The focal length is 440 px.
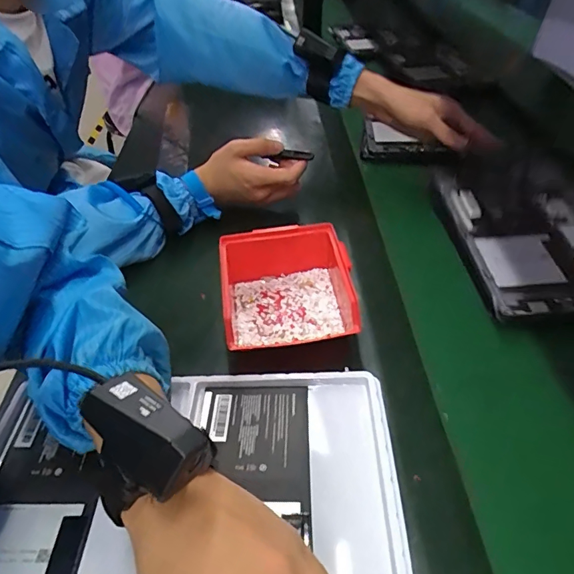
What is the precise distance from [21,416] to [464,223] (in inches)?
19.82

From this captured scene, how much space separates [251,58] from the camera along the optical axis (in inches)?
24.48

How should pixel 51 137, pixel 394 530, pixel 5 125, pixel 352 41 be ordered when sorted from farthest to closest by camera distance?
pixel 352 41, pixel 51 137, pixel 5 125, pixel 394 530

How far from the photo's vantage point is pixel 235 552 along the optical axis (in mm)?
211

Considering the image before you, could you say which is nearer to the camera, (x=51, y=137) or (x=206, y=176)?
(x=206, y=176)

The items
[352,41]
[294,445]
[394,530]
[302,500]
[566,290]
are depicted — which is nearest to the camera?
[394,530]

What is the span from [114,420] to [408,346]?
0.285 metres

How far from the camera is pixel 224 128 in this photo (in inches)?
37.90

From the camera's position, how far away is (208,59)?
0.632 meters

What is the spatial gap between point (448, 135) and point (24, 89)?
0.554 meters

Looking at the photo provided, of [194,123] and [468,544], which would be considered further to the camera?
[194,123]

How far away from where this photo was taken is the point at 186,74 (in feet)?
2.151

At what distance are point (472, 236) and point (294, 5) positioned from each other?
139.9 cm

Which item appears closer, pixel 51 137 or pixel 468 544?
pixel 468 544

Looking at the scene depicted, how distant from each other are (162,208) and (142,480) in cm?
38.1

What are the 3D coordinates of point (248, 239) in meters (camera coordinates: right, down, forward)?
(-0.041, -0.051, 0.467)

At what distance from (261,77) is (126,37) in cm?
23.0

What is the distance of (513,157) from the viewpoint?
648mm

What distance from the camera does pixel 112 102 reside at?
1383 millimetres

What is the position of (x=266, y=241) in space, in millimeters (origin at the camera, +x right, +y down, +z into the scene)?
(-22, -48, 473)

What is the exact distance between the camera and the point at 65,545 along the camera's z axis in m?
0.309

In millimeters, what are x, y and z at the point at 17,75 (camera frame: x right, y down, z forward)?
(-336, -265, 549)

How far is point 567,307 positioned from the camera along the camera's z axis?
17.05 inches
